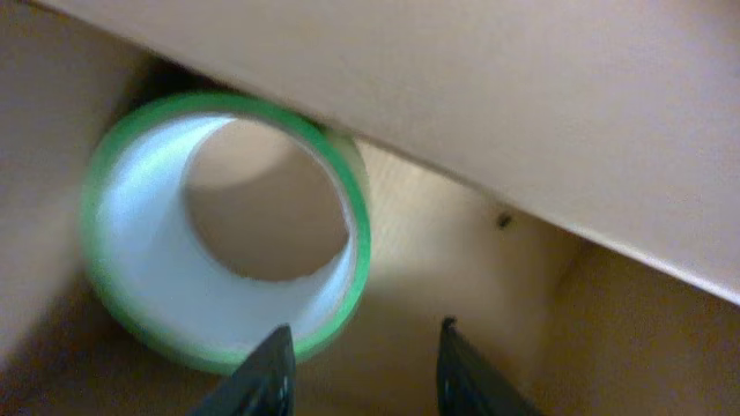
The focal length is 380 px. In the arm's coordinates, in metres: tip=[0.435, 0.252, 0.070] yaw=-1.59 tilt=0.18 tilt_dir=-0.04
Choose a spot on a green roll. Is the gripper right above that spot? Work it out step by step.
Green roll: pixel (189, 306)
Where the gripper would land: (366, 241)
Error right in the image ≈ -0.072 m
Error up in the image ≈ -0.019 m
Image right, in the arm's axes = (cos(yaw), sin(yaw)) = (cos(-1.59), sin(-1.59)) = (-0.019, -1.000)
Image up, in the arm's axes = (-sin(yaw), cos(yaw)) = (1.000, -0.019)
Move = error right × image right + error up × image up = -0.072 × (-0.019, -1.000) + (-0.019) × (1.000, -0.019) = (-0.018, 0.072) m
Goal = tip + move = (0.435, 0.252) + (-0.018, 0.072) = (0.417, 0.324) m
Length of the move = √((-0.018)² + 0.072²) = 0.074 m
Lined up (within 0.02 m)? 0.074 ≥ 0.02, so no
